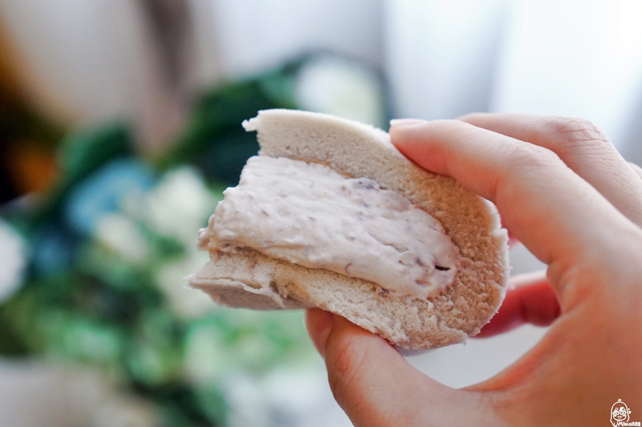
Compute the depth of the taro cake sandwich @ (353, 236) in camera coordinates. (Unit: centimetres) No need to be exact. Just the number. 13
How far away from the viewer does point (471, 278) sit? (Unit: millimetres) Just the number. 131
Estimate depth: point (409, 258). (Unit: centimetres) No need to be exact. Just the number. 13
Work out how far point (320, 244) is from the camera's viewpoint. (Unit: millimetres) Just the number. 124
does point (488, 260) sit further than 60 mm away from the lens yes
